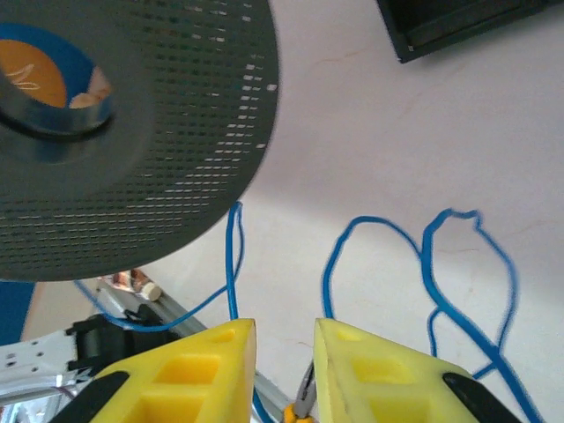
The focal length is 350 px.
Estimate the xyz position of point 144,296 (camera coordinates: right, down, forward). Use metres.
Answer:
(-0.250, 0.156, 0.632)

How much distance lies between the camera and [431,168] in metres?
0.34

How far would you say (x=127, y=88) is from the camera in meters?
0.13

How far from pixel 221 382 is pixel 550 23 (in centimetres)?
38.3

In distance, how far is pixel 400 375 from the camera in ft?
0.23

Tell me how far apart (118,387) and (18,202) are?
12.2 cm

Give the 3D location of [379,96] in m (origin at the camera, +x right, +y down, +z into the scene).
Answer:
(0.112, -0.130, 0.391)

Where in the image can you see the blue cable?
(458, 264)

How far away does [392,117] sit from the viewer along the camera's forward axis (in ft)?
1.23

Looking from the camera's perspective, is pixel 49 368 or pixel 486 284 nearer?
pixel 486 284

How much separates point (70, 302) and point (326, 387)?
862mm

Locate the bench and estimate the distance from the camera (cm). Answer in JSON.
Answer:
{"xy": [370, 132], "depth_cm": 39.1}

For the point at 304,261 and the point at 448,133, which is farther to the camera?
the point at 304,261

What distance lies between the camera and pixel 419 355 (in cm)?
7.1

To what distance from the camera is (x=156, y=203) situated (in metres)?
0.17

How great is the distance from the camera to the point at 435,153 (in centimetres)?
33.8

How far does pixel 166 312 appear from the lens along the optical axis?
600 millimetres

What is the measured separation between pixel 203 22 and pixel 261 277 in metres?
0.37

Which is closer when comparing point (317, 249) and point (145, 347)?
point (317, 249)
